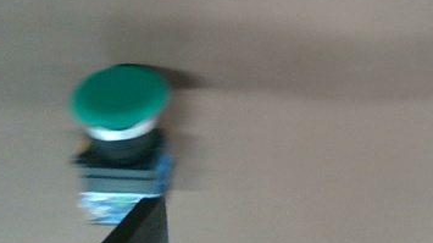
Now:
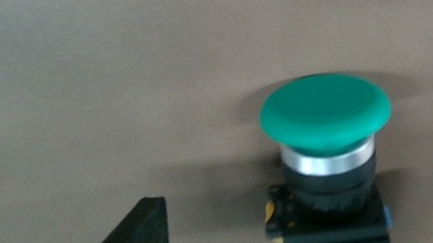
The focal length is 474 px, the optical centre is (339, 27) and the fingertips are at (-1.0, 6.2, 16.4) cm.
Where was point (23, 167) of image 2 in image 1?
out of view
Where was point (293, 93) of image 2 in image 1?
[98, 85]
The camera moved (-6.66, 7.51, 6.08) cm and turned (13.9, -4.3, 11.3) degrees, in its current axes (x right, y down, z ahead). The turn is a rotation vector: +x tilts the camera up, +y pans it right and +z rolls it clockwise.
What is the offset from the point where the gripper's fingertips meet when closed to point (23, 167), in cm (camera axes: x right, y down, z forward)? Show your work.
Same point in image 1: out of view, so can't triangulate
Estimated depth ≈ 15.2 cm
Right of the camera = (x − centre x) × depth ÷ focal length = (23 − 339) × 15.2 ÷ 474 = -10.1 cm
Down from the camera = (y − centre y) × depth ÷ focal length = (167 − 27) × 15.2 ÷ 474 = 4.5 cm
Offset = (right, down, depth) − fingertips = (-10.1, 4.5, 15.2) − (-1.0, 6.2, 16.4) = (-9.1, -1.7, -1.2) cm
Between the fingers? no
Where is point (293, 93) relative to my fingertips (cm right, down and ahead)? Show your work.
Same point in image 1: (98, 85)
Lens distortion: small
Corrected for the turn = (98, 85) rotated by (-13.9, 4.3, -11.3) degrees = (153, 249)
Shift in y = 249 − 93 = 156 px
Pixels from centre = 249 − 27 = 222 px
Depth = (focal length × move down − pixels from centre × move ahead) ÷ shift = (474 × 7.51 − 222 × 6.08) ÷ 156 = (3559.74 − 1349.76) ÷ 156 = 2209.98 ÷ 156 = 14.2 cm
Right of the camera = (x − centre x) × depth ÷ focal length = (293 − 339) × 14.2 ÷ 474 = -1.4 cm
Down from the camera = (y − centre y) × depth ÷ focal length = (93 − 27) × 14.2 ÷ 474 = 2.0 cm
Offset = (right, down, depth) − fingertips = (-1.4, 2.0, 14.2) − (-1.0, 6.2, 16.4) = (-0.4, -4.2, -2.2) cm
Between the fingers? no
